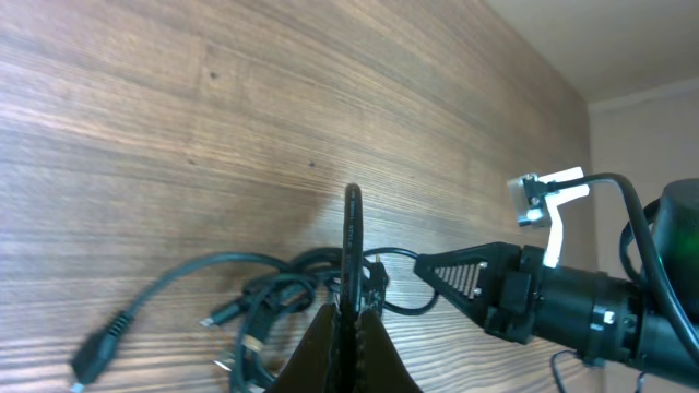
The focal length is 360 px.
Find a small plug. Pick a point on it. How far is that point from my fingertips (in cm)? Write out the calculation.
Where the fingertips would meet: at (346, 323), depth ~ 9.5 cm
Small plug: at (95, 354), depth ~ 21.4 cm
Forward = object depth - fingertip depth = 21.4 - 9.5 = 11.9 cm
Right of the fingertips ~ -15.5 cm
Down from the fingertips ~ 6.2 cm
Total distance = sqrt(forward**2 + right**2 + down**2) = sqrt(11.9**2 + (-15.5)**2 + 6.2**2) = 20.5 cm
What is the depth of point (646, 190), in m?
0.799
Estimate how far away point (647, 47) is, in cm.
68.9
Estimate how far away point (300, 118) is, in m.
0.332
